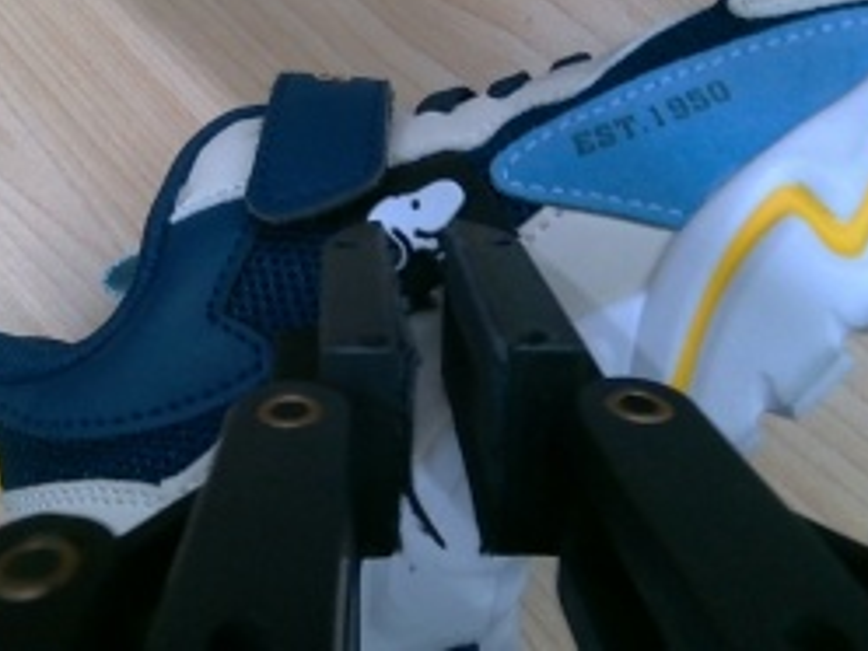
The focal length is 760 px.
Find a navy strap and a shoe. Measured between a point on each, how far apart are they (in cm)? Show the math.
Navy strap: pixel (323, 131), depth ≈ 10.8 cm
Shoe: pixel (726, 173), depth ≈ 11.0 cm
Difference in the image plane ≈ 5.9 cm
Depth difference = 11.0 - 10.8 = 0.2 cm
Total distance = sqrt(difference in the image plane^2 + depth difference^2) = sqrt(5.9^2 + 0.2^2) = 5.9 cm
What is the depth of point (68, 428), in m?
0.099
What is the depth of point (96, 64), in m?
0.195
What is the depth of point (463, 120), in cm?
11.2
